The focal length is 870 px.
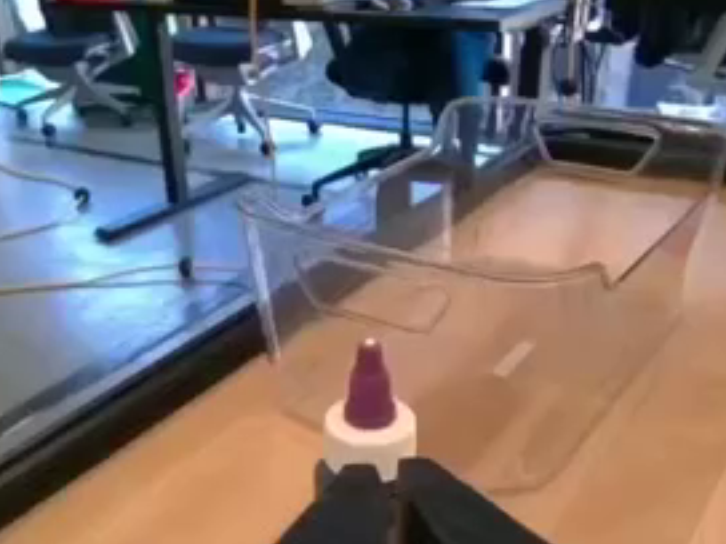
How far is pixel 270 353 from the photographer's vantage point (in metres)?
0.417

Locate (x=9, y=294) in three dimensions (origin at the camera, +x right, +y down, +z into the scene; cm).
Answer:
(-105.0, 6.6, 248.8)

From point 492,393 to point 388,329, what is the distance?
1.98 inches

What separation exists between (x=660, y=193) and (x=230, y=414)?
0.456 meters

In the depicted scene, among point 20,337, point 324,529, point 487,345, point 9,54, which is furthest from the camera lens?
point 9,54

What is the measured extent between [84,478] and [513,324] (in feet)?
0.661

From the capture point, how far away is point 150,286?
253.2cm

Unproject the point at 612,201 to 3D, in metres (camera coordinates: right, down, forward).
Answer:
(0.197, -0.055, 0.717)

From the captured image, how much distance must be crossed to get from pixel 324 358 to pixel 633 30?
87.5cm

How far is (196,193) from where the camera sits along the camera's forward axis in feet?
10.521

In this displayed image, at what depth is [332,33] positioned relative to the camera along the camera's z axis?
109.06 inches

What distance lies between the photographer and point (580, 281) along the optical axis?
313 mm

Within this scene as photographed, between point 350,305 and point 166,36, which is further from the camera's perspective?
point 166,36

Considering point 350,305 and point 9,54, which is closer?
point 350,305

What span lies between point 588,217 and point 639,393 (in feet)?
0.869

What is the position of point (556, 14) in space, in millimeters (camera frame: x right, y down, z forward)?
(413, -552, 1969)

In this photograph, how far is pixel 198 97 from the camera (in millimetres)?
4103

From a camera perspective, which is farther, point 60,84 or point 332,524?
point 60,84

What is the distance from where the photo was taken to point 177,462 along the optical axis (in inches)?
15.24

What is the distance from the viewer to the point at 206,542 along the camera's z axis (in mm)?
337

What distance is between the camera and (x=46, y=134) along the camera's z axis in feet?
13.373

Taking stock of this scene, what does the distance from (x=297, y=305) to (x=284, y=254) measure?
2.4cm

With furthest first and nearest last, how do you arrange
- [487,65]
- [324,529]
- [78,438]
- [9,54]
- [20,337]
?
[9,54]
[487,65]
[20,337]
[78,438]
[324,529]
